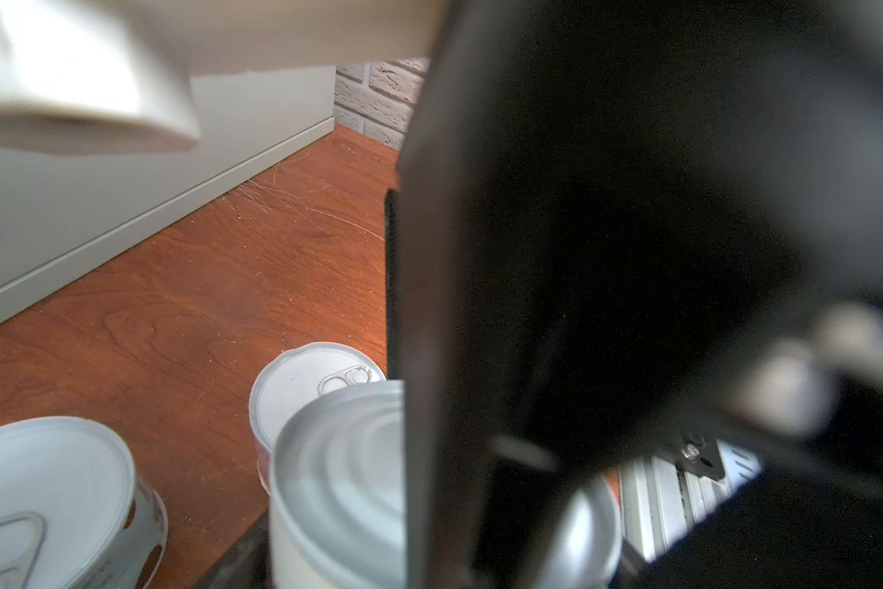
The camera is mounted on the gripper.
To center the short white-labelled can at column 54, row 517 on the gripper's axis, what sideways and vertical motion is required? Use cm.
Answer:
The in-plane displacement from the gripper axis to the short white-labelled can at column 54, row 517 amounts to 14.2 cm to the left and 3.4 cm down.
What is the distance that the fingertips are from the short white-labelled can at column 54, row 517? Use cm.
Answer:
Around 14.8 cm to the short white-labelled can at column 54, row 517.
